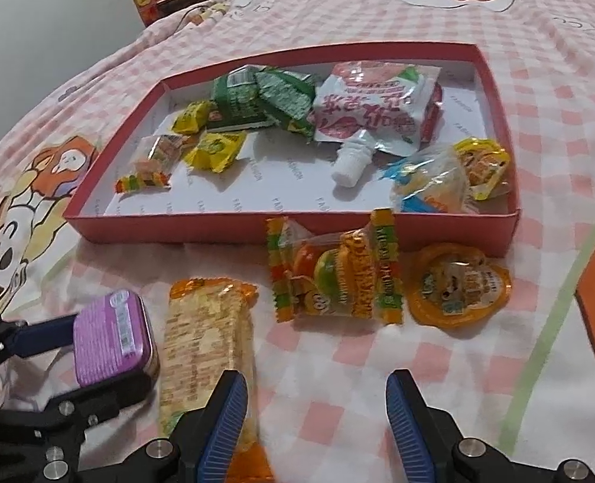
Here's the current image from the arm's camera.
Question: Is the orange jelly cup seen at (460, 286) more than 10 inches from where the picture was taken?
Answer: No

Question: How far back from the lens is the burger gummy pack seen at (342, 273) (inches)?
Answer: 5.8 inches

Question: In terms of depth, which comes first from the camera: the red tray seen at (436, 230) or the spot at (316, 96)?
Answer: The red tray seen at (436, 230)

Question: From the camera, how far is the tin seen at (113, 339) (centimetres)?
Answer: 16.7 centimetres

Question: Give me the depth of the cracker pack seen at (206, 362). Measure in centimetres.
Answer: 14.2 centimetres

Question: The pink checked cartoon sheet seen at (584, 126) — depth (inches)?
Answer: 7.2 inches

